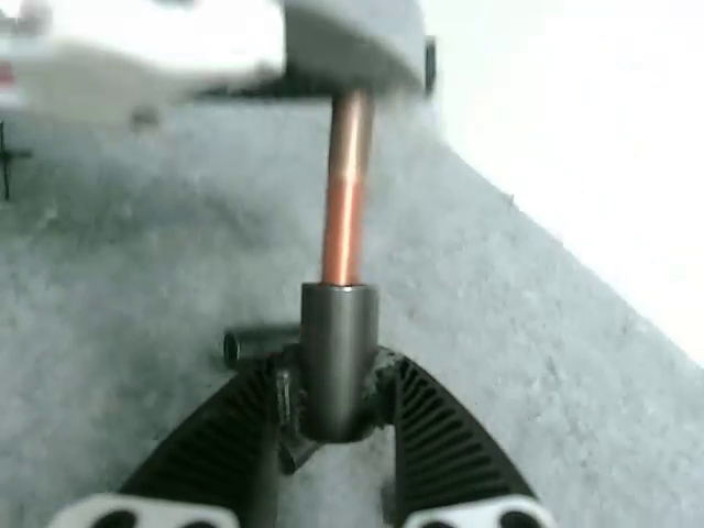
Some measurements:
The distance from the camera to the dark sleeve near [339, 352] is one hundred fifteen millimetres.
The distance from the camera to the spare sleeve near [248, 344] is two hundred ten millimetres.
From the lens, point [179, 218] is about two hundred fifty-eight millimetres away.
